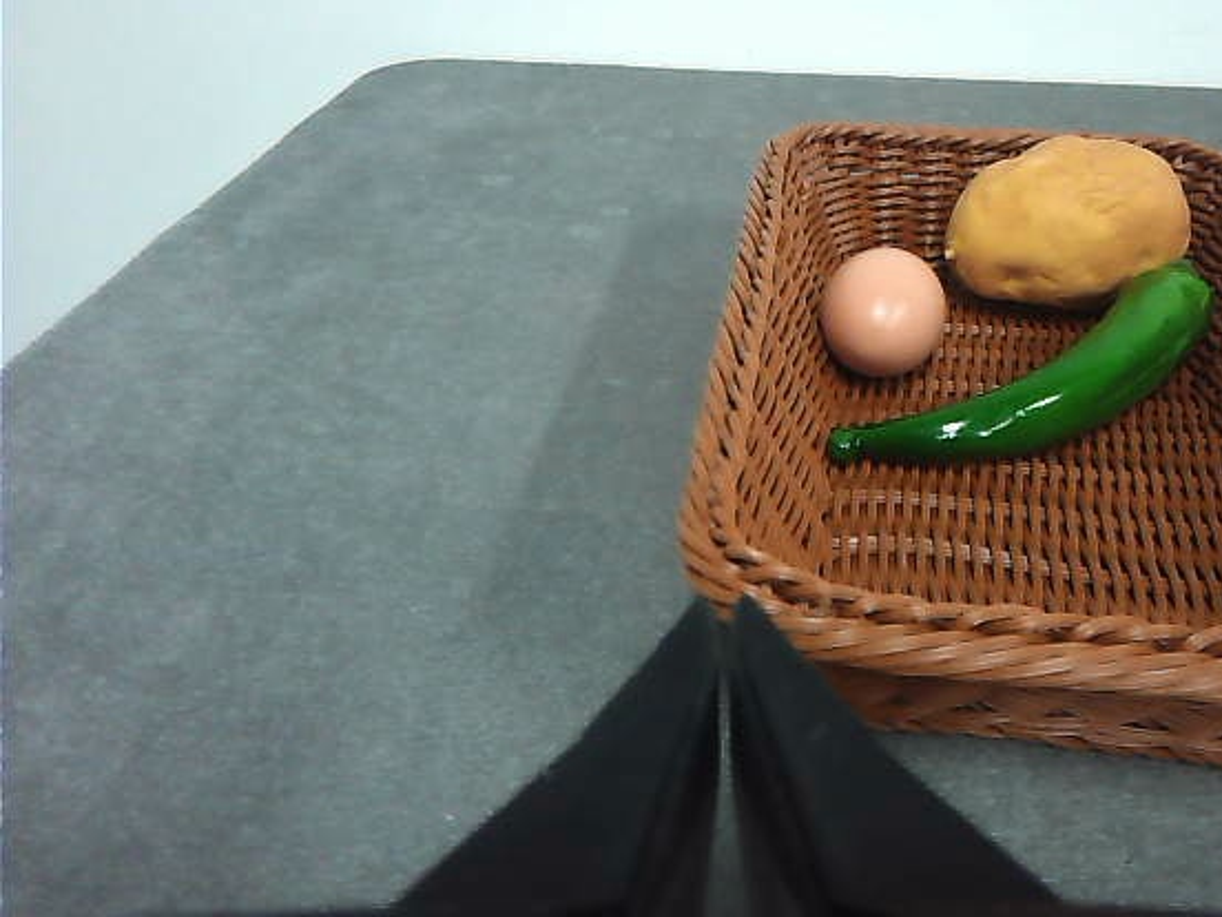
Q1. Moving the pale pink fruit at (884,311) away from the photo's centre by pulling: which side is the puller on, left or right?
A1. right

Q2. After a left-right flip of the picture, where would the pale pink fruit at (884,311) sit relative to the orange-yellow fruit at (1068,222): right or left?
A2. right

